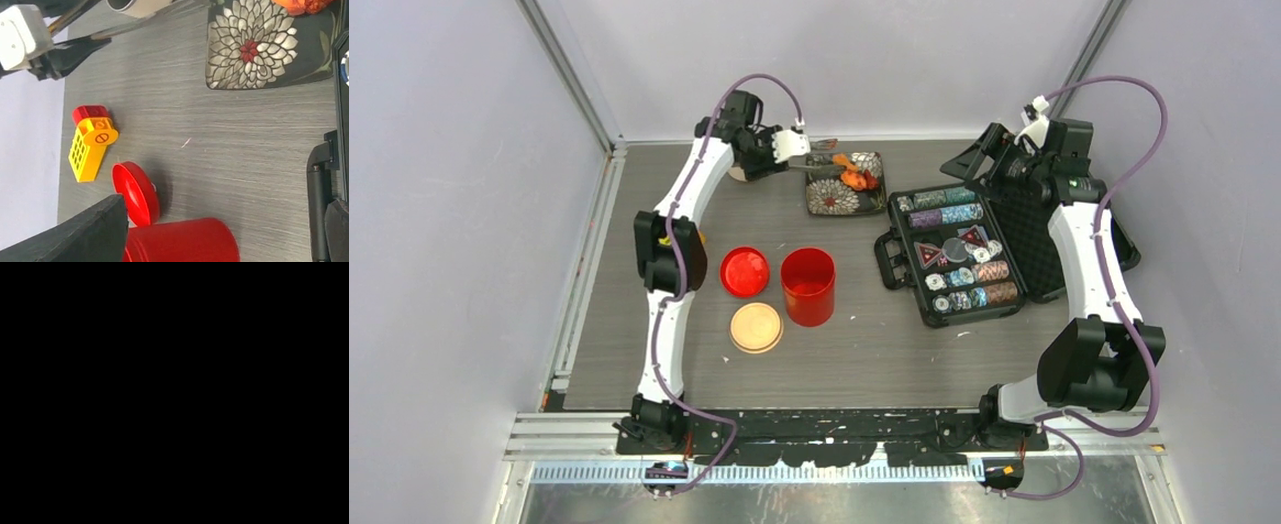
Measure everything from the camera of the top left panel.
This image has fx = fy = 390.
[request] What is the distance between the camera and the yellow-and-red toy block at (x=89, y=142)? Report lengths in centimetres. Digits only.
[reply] 67.5
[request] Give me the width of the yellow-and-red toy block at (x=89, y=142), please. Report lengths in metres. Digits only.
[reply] 0.065
